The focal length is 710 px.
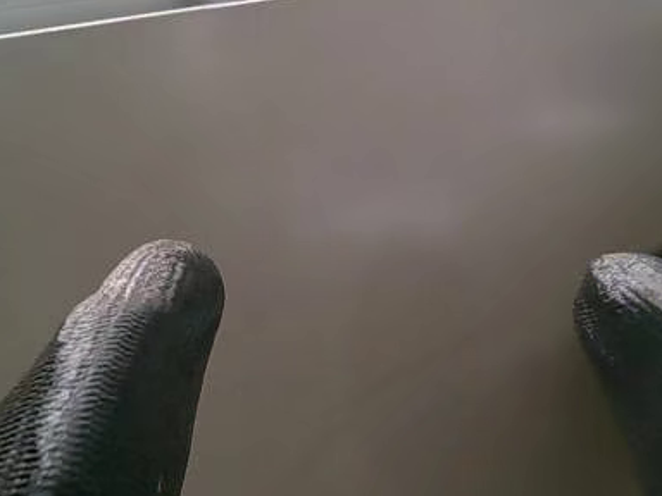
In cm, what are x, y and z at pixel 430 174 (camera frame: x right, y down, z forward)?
(6.0, -4.5, 42.5)

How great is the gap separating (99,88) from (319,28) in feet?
0.39

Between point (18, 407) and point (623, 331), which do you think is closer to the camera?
point (18, 407)

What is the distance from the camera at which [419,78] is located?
0.41 metres

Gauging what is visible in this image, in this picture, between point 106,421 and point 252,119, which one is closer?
point 106,421

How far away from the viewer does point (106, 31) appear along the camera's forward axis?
0.989ft

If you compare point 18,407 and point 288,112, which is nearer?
point 18,407

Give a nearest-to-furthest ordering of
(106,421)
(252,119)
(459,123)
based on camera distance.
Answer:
(106,421), (252,119), (459,123)

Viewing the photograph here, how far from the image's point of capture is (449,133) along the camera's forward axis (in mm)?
427

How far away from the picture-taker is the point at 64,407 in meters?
0.07

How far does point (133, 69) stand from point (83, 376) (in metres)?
0.27

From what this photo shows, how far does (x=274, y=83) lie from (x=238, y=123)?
0.03 metres

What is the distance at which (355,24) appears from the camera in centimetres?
37.3

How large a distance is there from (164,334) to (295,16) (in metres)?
0.30

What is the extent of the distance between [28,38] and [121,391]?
25.9 cm

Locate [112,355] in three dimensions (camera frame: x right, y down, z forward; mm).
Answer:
(-21, 10, 71)

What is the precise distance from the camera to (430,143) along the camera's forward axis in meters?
0.42

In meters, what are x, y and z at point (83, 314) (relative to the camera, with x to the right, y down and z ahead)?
(-0.027, 0.007, 0.078)

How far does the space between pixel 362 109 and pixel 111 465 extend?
1.110 ft

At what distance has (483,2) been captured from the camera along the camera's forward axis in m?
0.42

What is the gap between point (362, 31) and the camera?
1.233 ft

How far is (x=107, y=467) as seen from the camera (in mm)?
64

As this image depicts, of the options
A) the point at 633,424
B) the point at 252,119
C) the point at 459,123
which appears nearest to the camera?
the point at 633,424
